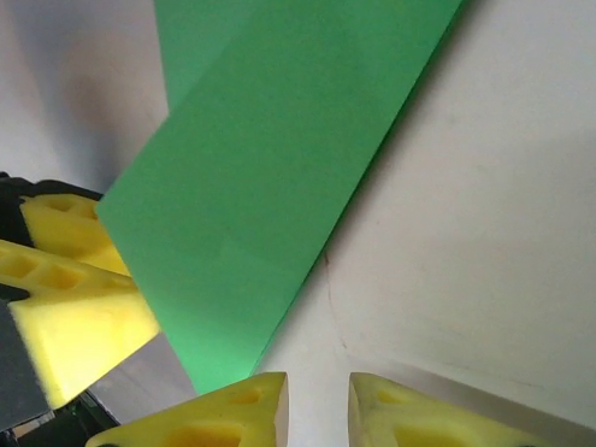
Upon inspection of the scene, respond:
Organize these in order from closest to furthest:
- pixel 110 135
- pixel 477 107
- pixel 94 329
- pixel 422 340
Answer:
pixel 477 107, pixel 422 340, pixel 94 329, pixel 110 135

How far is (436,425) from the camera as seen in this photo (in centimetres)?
7.0

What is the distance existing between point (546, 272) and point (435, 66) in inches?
1.44

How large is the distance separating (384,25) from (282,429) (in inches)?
2.92

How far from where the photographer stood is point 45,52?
0.213 metres

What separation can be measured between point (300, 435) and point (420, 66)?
0.409ft

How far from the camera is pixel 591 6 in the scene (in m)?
0.056

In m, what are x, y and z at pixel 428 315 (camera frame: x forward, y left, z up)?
(0.093, -0.026, -0.018)

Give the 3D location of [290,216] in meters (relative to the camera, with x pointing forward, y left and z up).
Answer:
(0.110, 0.002, 0.002)

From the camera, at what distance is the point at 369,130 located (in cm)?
8.7

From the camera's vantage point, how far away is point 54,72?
0.213 m

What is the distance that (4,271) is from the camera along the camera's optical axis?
134mm

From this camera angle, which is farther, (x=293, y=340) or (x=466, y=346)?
(x=293, y=340)

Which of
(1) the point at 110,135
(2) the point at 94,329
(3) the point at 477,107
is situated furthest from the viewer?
(1) the point at 110,135

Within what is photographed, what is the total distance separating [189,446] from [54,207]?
133mm

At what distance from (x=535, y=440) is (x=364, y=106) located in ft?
0.196

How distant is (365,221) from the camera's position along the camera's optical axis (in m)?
0.098

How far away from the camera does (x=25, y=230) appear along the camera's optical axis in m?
0.170

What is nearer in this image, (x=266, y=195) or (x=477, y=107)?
(x=477, y=107)

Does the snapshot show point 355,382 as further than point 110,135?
No

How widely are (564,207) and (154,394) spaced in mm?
267

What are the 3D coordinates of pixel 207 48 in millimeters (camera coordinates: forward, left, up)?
(118, 22, 43)

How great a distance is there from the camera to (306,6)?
0.088 metres
